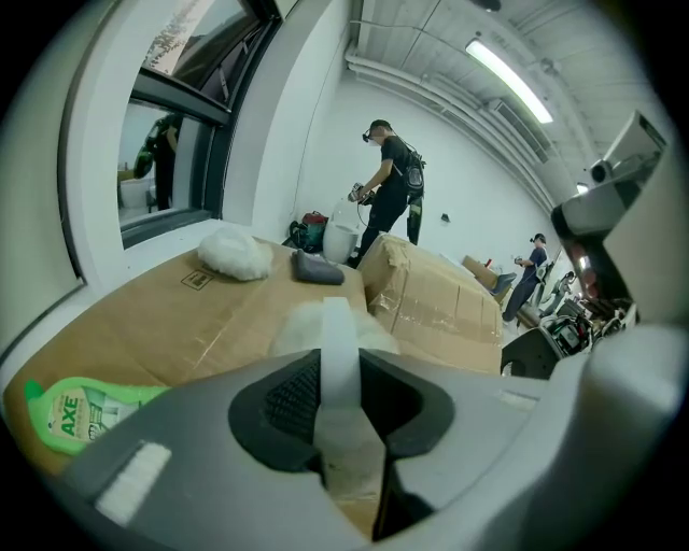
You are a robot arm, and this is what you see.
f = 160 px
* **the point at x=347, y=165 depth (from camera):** 202.5 centimeters
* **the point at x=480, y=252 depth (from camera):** 265.6 centimeters
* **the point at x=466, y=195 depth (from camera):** 220.4 centimeters
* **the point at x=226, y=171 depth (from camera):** 75.9 centimeters
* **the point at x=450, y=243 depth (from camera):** 258.4 centimeters
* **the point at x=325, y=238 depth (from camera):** 193.0 centimeters
